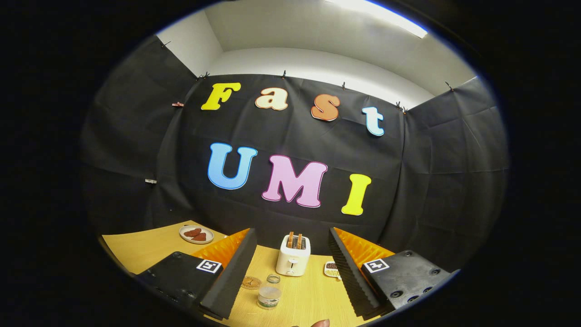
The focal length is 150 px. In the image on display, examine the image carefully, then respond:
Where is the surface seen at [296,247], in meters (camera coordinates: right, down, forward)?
(0.009, 0.369, 0.538)

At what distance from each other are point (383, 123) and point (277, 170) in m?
0.89

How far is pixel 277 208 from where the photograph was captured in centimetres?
83.2

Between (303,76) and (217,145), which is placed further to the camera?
(303,76)

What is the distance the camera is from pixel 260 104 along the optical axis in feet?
3.11

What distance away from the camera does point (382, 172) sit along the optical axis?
88.3 centimetres

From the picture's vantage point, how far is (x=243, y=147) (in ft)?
2.91

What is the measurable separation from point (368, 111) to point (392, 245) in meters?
1.14

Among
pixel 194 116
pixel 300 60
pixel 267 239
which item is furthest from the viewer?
pixel 300 60

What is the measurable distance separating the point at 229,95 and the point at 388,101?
1.36 m

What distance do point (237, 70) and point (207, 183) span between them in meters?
1.23

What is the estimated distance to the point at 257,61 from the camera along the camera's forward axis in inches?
42.25

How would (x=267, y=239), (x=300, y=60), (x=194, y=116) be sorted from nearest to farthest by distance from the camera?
1. (x=267, y=239)
2. (x=194, y=116)
3. (x=300, y=60)

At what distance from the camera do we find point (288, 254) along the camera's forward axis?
1.518 feet

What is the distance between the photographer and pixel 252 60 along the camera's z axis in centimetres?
107.5

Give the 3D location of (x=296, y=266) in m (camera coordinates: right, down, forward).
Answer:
(0.008, 0.417, 0.446)

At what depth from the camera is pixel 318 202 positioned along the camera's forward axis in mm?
842

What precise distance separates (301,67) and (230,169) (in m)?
1.18

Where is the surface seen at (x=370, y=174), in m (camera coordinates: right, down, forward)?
(0.491, 0.039, 0.879)

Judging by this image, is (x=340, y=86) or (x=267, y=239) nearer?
(x=267, y=239)

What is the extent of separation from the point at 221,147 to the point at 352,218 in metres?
0.98

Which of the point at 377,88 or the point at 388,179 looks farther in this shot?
the point at 377,88

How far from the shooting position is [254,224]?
0.82 meters
